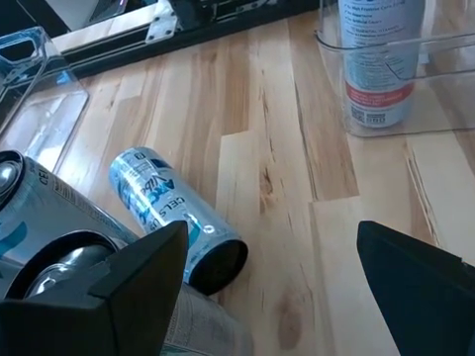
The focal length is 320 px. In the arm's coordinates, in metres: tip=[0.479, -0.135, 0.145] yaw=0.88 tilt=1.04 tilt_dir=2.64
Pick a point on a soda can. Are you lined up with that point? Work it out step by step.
Soda can: pixel (10, 208)
Spot straight below the gripper: (329, 332)
Gap right in the picture ≈ -0.136 m
Gap up in the picture ≈ 0.036 m
Picture right, in the arm's axes = (cos(yaw), sin(yaw)) = (cos(0.88), sin(0.88)) = (0.637, 0.771)
Picture up, in the arm's axes = (-sin(yaw), cos(yaw)) = (-0.771, 0.637)
Move = gap right × picture right + gap up × picture up = -0.136 × (0.637, 0.771) + 0.036 × (-0.771, 0.637) = (-0.114, -0.082) m
New position = tip + move = (0.479, -0.135) + (-0.114, -0.082) = (0.365, -0.217) m
Length of the move = √((-0.114)² + (-0.082)²) = 0.140 m
Lined up (within 0.02 m)? 0.140 ≥ 0.02, so no
